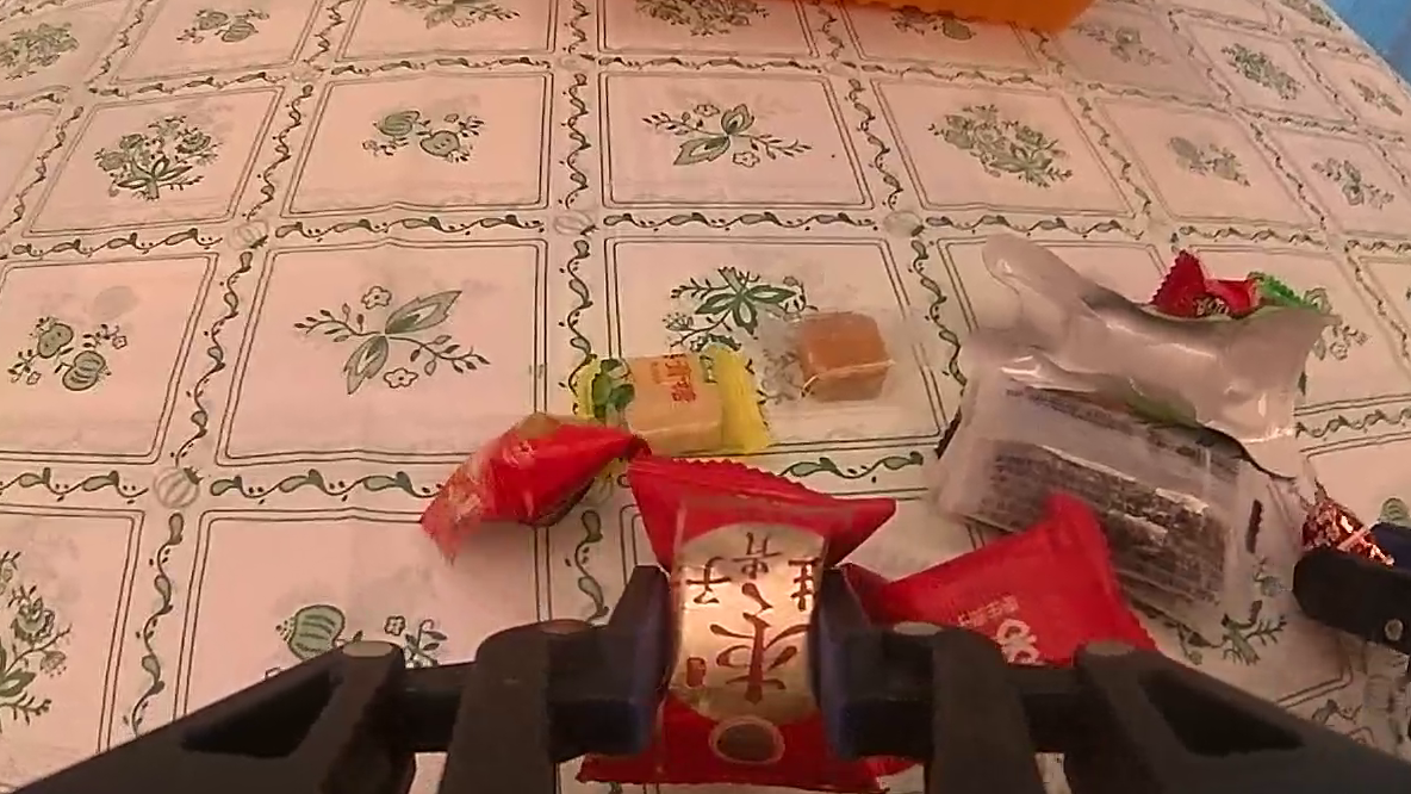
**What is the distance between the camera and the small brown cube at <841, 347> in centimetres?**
23 cm

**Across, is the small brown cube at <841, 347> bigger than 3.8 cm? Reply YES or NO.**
NO

